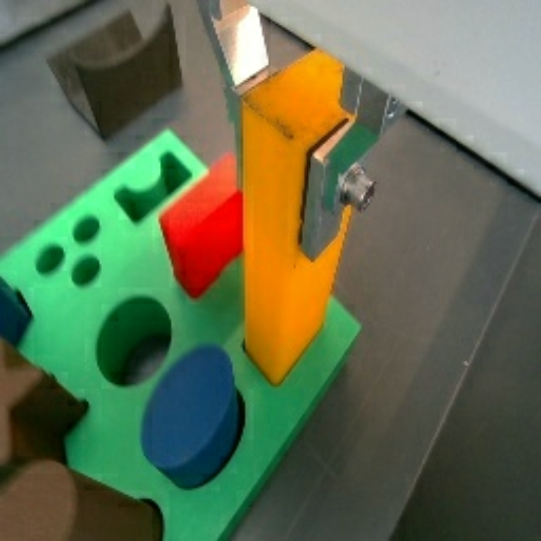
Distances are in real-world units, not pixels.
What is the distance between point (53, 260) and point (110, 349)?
81 mm

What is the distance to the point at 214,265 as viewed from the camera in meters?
0.24

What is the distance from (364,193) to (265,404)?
13.8 centimetres

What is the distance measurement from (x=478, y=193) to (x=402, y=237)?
0.11 meters

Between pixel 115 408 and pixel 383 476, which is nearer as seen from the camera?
pixel 115 408

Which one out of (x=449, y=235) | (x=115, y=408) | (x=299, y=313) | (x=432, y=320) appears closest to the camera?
(x=299, y=313)

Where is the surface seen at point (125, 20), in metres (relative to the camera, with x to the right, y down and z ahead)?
(-0.186, -0.255, 0.441)

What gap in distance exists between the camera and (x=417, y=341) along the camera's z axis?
29.0cm

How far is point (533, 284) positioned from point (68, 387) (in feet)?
1.21

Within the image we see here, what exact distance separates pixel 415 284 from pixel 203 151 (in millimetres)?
253

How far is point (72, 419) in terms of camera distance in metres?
0.20

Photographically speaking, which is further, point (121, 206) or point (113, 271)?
point (121, 206)

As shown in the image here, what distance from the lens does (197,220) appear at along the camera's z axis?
0.697 ft

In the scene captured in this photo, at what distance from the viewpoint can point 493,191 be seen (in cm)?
36.5

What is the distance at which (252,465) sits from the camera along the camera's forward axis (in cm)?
20.0

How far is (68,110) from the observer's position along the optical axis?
0.41m

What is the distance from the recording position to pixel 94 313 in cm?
24.1

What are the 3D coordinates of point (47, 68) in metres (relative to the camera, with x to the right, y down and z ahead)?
(-0.297, -0.210, 0.449)

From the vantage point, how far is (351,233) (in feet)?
1.11

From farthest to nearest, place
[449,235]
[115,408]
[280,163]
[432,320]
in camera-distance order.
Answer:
[449,235] → [432,320] → [115,408] → [280,163]

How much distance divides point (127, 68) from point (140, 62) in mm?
17

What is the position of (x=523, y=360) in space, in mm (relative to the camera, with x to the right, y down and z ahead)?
(183, 46, 231)
